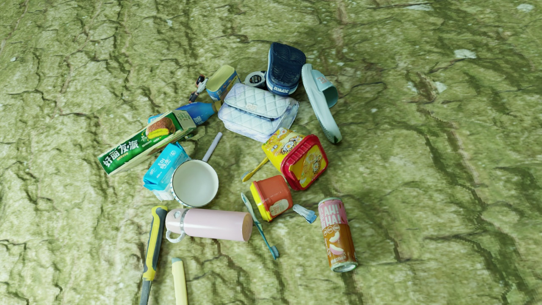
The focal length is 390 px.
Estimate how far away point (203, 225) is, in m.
0.860
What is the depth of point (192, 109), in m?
1.062
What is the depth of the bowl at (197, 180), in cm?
95.7
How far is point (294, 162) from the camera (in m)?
0.859
